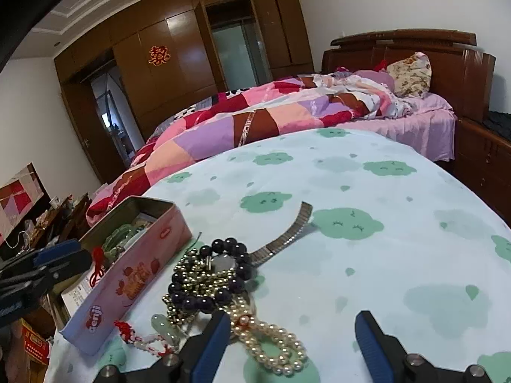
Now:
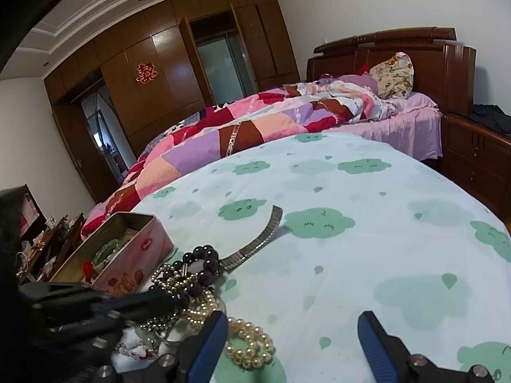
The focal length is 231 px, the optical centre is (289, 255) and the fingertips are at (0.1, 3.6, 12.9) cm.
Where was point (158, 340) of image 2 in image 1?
[179, 335]
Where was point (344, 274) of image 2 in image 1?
[375, 278]
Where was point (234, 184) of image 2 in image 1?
[255, 175]
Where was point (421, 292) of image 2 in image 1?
[446, 302]
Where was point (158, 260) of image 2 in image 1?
[176, 250]
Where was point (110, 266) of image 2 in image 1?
[126, 254]
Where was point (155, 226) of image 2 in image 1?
[174, 214]
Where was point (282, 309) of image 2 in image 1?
[314, 310]
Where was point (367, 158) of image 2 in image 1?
[392, 160]
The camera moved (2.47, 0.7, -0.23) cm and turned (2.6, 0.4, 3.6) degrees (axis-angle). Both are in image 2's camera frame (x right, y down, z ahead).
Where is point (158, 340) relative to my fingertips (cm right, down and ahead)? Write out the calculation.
In image 1: (179, 335)
Lens distortion: too large to triangulate
Depth ≈ 16.4 cm
Right of the camera ≈ -11.2 cm
Down from the camera ≈ 7.3 cm
From the fingertips = (right, down, depth) - fingertips = (-11.2, 7.3, 16.4) - (0.1, 3.6, 12.9) = (-11.3, 3.7, 3.5) cm
Is that point where the fingertips would close? no
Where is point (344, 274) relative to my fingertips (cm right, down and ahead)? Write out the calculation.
In image 1: (375, 278)
Lens distortion: too large to triangulate
Depth ≈ 16.9 cm
Right of the camera = (x - centre x) × depth / focal length = (344 - 289) × 16.9 / 231 = 4.0 cm
Down from the camera = (y - centre y) × depth / focal length = (274 - 255) × 16.9 / 231 = 1.4 cm
From the fingertips = (right, down, depth) - fingertips = (4.0, 1.4, 16.9) - (0.1, 3.6, 12.9) = (3.9, -2.2, 4.0) cm
Is that point where the fingertips would close? no
